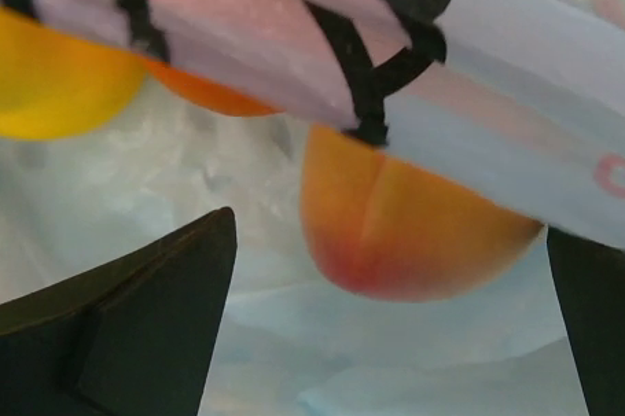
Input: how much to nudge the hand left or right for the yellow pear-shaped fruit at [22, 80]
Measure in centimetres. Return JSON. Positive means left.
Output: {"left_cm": 9.8}
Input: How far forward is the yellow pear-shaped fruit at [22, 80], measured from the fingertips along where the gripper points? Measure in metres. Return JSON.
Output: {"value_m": 0.025}
